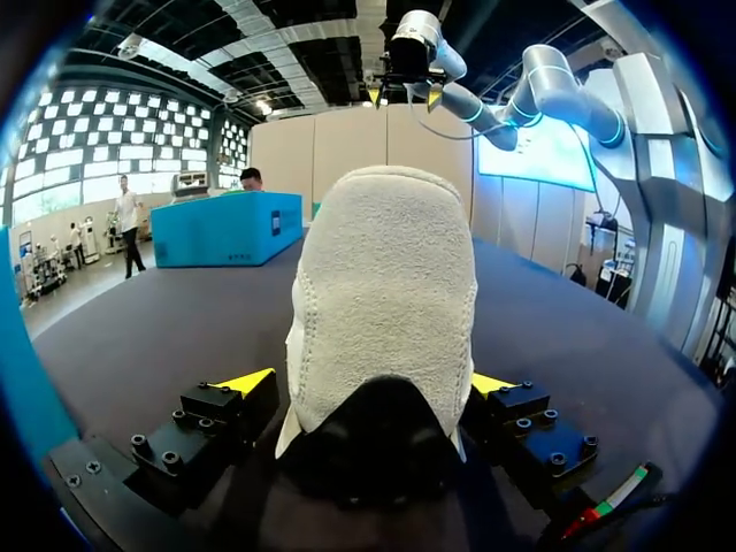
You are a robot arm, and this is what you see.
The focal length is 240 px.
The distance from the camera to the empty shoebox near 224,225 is 15.7 in.
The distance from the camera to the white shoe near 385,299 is 2.6 in.
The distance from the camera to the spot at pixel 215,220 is 15.5 in.
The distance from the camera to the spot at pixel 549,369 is 5.9 in.
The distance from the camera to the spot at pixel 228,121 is 186.4 in.
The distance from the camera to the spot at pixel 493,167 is 64.8 in.
